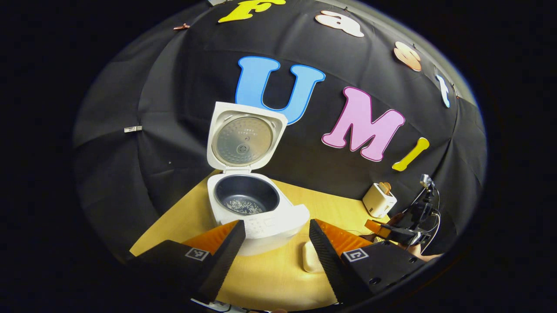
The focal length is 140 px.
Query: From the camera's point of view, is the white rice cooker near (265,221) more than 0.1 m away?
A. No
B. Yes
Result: B
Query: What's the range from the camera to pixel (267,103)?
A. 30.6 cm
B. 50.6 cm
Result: B
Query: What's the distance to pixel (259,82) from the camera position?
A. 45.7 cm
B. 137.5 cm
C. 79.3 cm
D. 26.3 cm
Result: A
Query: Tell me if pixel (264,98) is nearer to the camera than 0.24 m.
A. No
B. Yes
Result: A
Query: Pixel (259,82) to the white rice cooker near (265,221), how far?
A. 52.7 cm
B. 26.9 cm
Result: A
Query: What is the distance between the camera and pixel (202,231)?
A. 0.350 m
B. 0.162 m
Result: A
